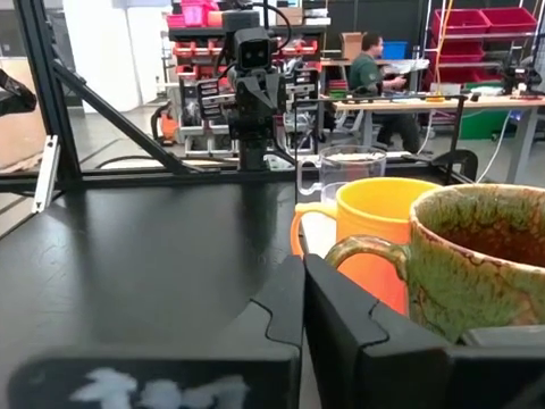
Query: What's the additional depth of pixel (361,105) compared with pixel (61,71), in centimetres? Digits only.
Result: 155.6
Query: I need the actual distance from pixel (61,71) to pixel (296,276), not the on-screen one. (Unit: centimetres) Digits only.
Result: 69.8
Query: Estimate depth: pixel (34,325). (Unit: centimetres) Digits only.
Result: 34.1
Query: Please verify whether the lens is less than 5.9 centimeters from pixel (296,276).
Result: No.
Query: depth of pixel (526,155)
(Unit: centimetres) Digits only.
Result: 265.4
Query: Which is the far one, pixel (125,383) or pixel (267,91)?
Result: pixel (267,91)
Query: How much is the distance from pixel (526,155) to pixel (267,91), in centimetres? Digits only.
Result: 282.0
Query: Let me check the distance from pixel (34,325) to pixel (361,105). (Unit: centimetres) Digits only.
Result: 210.7
